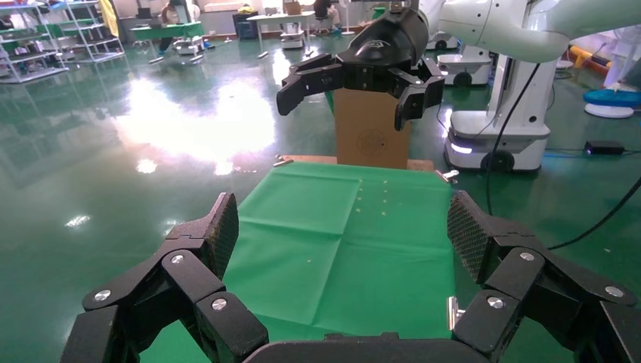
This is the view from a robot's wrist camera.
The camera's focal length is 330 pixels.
<question>What's the depth to the point at (245, 215)?
A. 21.1 inches
B. 14.4 inches
C. 30.8 inches
D. 45.1 inches</question>
<answer>C</answer>
